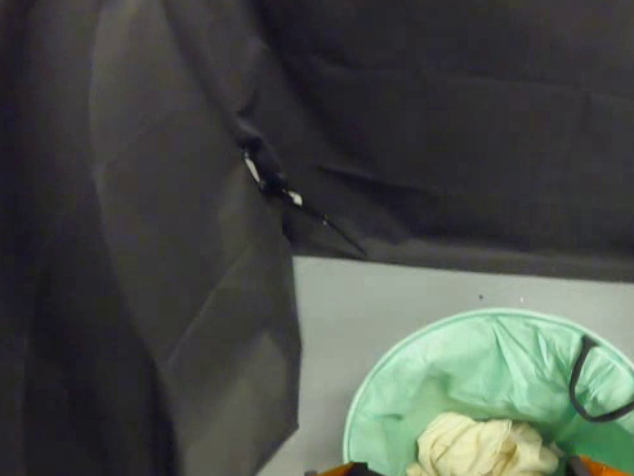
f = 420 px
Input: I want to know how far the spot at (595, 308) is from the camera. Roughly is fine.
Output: roughly 92 centimeters
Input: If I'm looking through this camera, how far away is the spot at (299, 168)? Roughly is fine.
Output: roughly 95 centimeters
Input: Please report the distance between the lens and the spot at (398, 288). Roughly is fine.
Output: roughly 112 centimeters
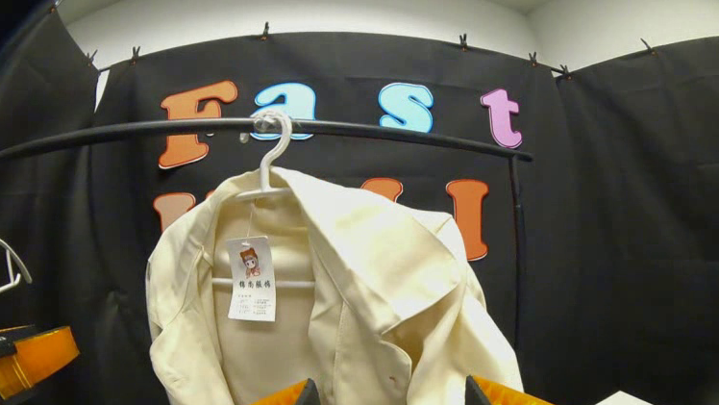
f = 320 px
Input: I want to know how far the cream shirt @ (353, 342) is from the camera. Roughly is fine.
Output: roughly 24 centimeters
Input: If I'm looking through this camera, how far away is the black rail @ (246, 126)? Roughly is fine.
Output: roughly 31 centimeters
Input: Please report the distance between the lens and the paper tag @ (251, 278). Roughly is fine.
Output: roughly 29 centimeters
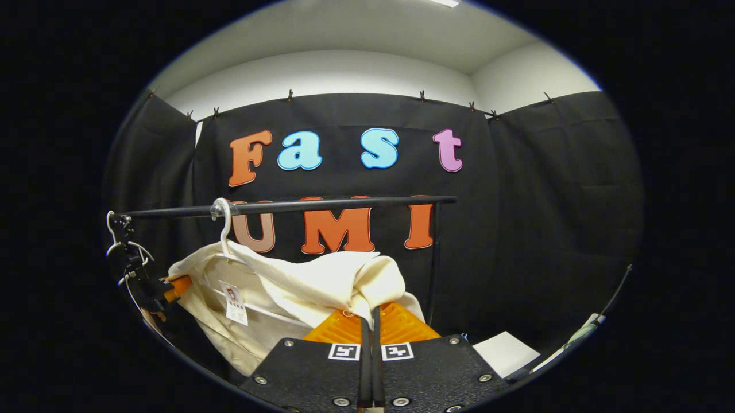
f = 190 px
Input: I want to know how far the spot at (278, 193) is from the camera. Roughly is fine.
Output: roughly 85 centimeters
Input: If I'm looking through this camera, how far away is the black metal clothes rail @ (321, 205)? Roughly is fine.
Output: roughly 29 centimeters
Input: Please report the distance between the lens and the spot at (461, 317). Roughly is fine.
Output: roughly 101 centimeters
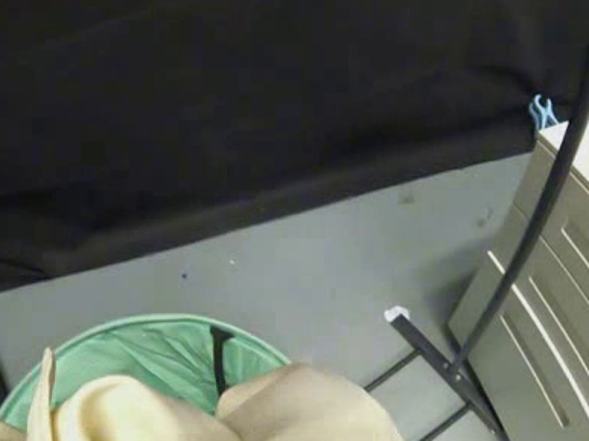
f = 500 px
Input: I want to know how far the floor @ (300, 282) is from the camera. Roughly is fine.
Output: roughly 113 centimeters
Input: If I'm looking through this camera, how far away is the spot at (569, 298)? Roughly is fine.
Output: roughly 56 centimeters
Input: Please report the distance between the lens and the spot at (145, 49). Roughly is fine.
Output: roughly 70 centimeters
